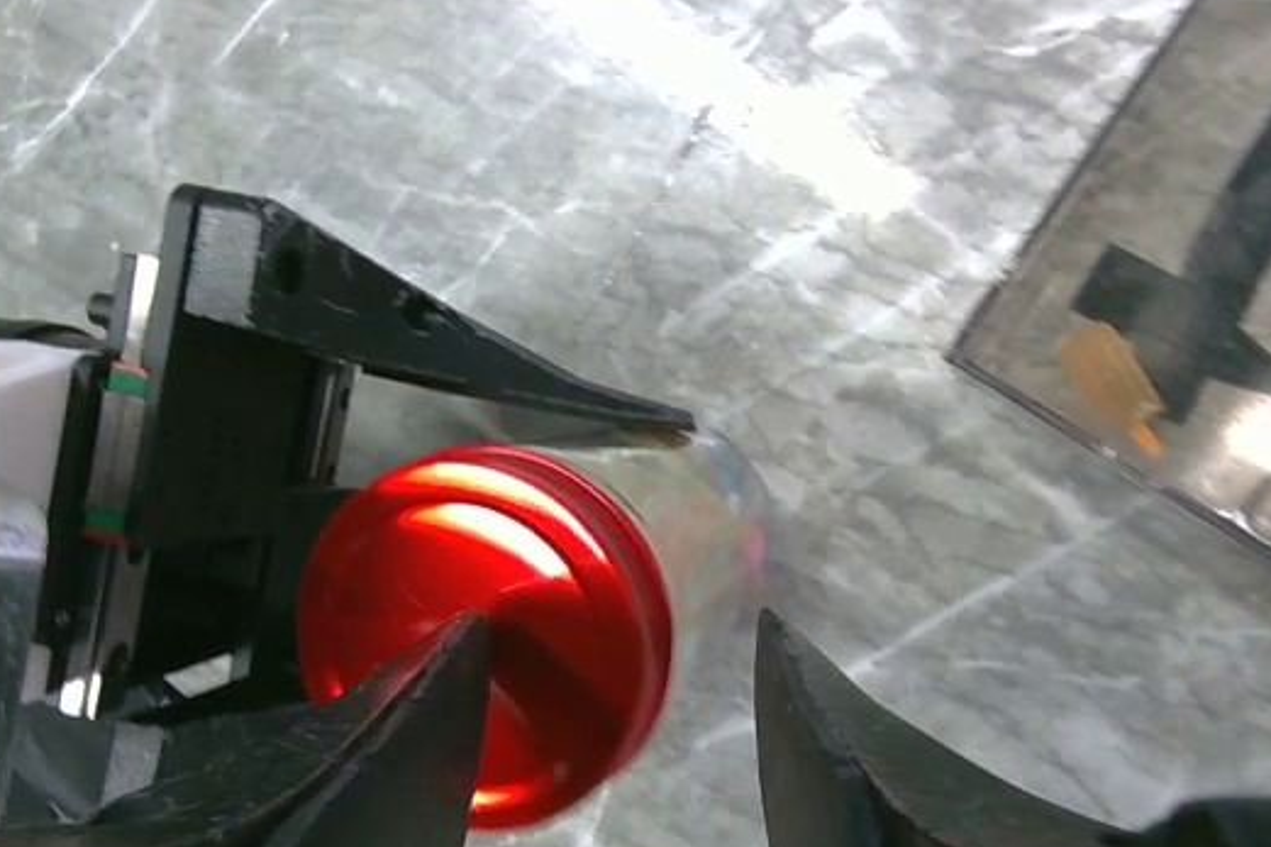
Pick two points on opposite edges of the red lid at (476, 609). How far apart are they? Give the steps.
Real size ≈ 6.3 cm
Edges: (345, 505), (643, 743)
Size in pixels = √((643 − 345)² + (743 − 505)²) = 381 px
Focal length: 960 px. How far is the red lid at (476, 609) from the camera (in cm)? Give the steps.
Depth = focal length × real size ÷ size in pixels = 960 × 6.3 ÷ 381 = 15.9 cm
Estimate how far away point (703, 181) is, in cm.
25.7
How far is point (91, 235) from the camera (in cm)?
31.4
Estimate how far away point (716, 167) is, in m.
0.26
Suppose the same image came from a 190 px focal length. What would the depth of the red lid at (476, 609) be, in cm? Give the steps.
Depth = focal length × real size ÷ size in pixels = 190 × 6.3 ÷ 381 = 3.1 cm
